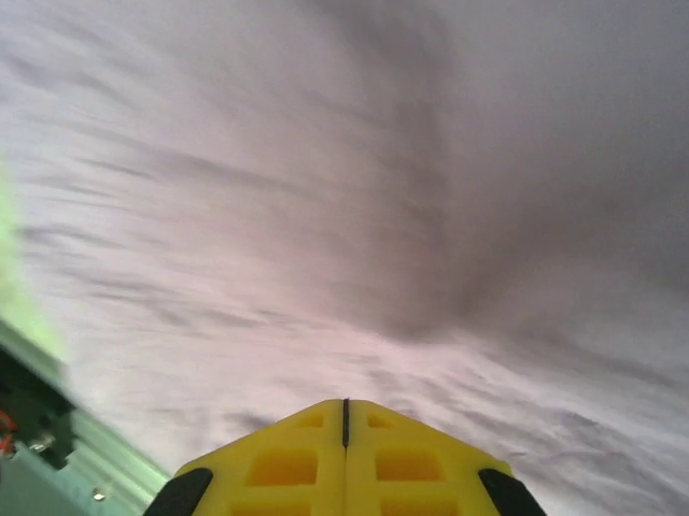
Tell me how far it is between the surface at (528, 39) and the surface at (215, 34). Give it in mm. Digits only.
76
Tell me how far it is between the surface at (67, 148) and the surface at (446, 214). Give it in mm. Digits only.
138
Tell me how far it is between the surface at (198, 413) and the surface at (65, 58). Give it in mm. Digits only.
145
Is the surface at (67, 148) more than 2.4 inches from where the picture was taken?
Yes.
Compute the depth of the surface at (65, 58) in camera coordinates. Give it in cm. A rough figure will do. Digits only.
13
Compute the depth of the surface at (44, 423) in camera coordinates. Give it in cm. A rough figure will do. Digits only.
25
